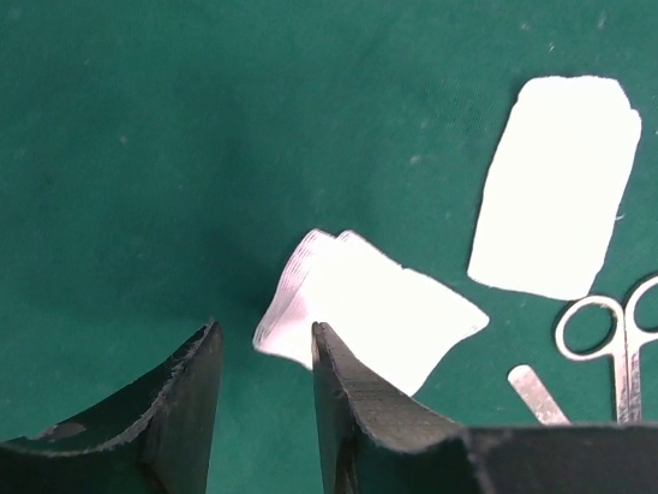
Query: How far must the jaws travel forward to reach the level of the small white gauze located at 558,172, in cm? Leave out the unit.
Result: 3.8
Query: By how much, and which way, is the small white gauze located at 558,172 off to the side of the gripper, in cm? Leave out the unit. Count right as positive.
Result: +9.5
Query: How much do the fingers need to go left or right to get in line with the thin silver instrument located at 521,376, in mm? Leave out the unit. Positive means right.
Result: +98
